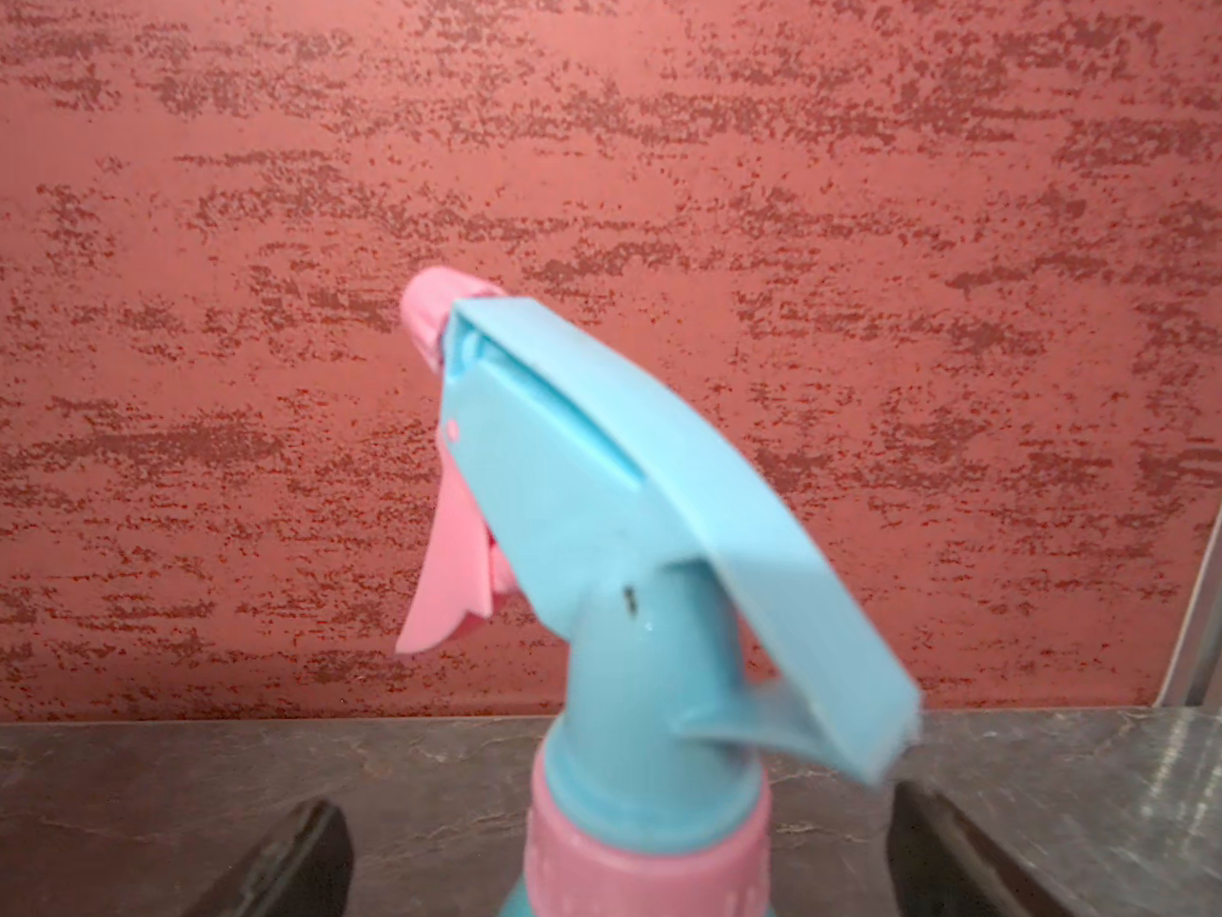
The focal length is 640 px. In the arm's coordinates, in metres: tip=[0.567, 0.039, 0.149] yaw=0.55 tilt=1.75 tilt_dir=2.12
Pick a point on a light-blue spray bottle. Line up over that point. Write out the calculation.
Light-blue spray bottle: at (601, 523)
Spot straight below the gripper: (615, 834)
Error right in the image ≈ -0.003 m
Error up in the image ≈ -0.010 m, after correcting for the viewing angle (in raw pixels, the point is above the landing spot)
Image right, in the arm's axes = (cos(yaw), sin(yaw)) = (cos(0.55), sin(0.55)) = (0.853, 0.523)
Image up, in the arm's axes = (-sin(yaw), cos(yaw)) = (-0.523, 0.853)
Move = error right × image right + error up × image up = -0.003 × (0.853, 0.523) + (-0.010) × (-0.523, 0.853) = (0.003, -0.010) m
Goal = tip + move = (0.567, 0.039) + (0.003, -0.010) = (0.570, 0.029) m
Distance to move = √(0.003² + (-0.010)²) = 0.010 m
Lined up to begin with (within 0.02 m)? 0.010 < 0.02, so yes
